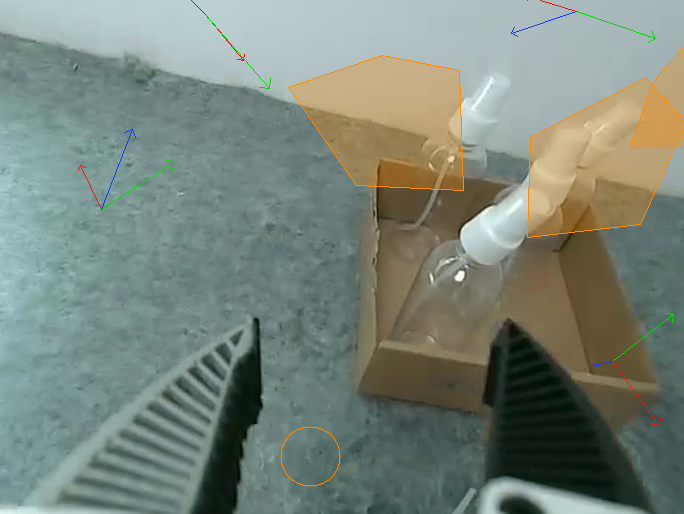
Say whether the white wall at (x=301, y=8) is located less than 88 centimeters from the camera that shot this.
Yep.
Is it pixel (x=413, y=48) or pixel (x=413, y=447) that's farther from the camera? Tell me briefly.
Probably pixel (x=413, y=48).
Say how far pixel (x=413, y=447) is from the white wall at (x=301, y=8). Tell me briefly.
About 35.1 centimeters.
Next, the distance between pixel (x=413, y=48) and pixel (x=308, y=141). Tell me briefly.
approx 11.8 centimeters
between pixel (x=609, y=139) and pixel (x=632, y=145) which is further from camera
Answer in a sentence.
Pixel (x=632, y=145) is the farther one.
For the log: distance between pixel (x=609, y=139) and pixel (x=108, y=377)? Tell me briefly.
About 28.4 centimeters, straight-line.
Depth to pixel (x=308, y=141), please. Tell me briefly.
About 47.6 centimeters.
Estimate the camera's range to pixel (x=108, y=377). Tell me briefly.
Somewhere near 29.9 centimeters.
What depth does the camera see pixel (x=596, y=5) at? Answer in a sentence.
Pixel (x=596, y=5) sits about 43.3 centimeters away.
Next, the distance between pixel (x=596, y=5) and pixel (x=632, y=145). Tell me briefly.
Estimated: 14.7 centimeters.
